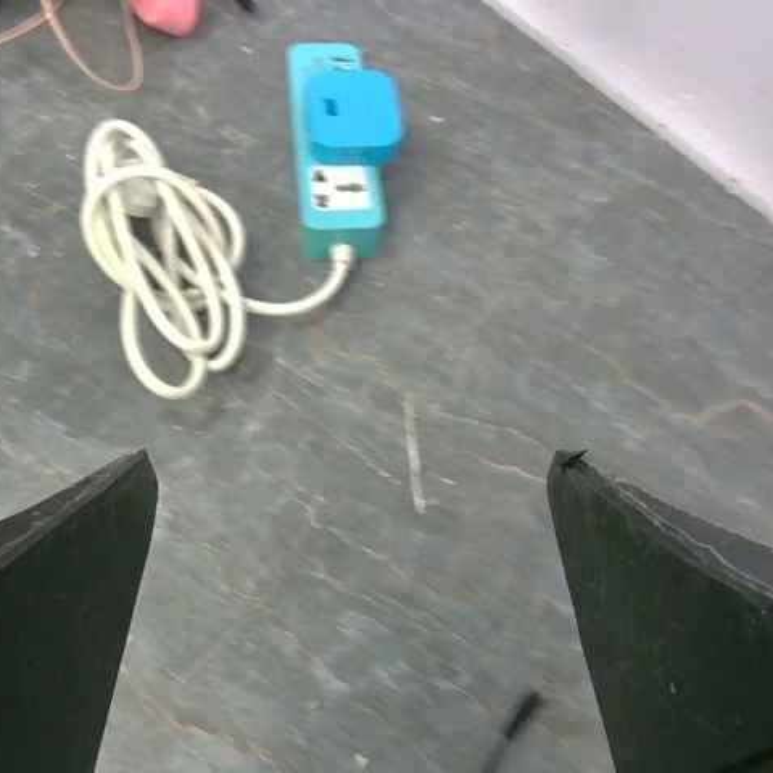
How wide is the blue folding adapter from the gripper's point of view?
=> 6.4 cm.
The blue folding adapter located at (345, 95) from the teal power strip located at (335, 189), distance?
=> 6.3 cm.
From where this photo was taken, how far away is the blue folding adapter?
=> 43.0 cm.
